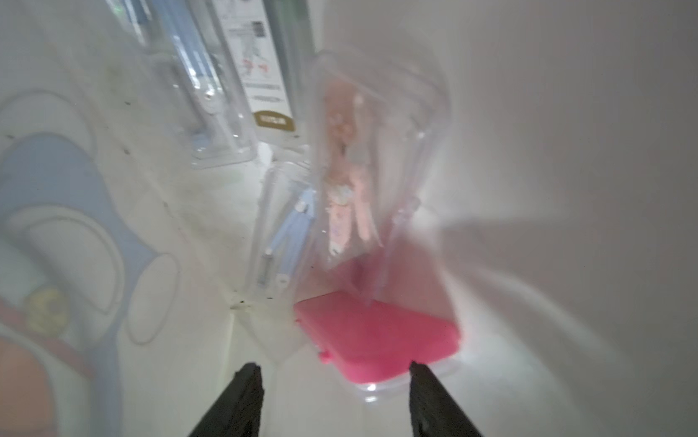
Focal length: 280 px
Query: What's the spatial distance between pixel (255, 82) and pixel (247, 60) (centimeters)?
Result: 1 centimeter.
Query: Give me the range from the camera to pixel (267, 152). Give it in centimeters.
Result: 16 centimeters.
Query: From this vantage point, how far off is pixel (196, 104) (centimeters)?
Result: 14 centimeters.
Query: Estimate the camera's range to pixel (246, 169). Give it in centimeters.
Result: 17 centimeters.
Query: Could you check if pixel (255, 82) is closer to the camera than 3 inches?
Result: No.
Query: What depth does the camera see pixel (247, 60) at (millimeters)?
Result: 118 millimeters.
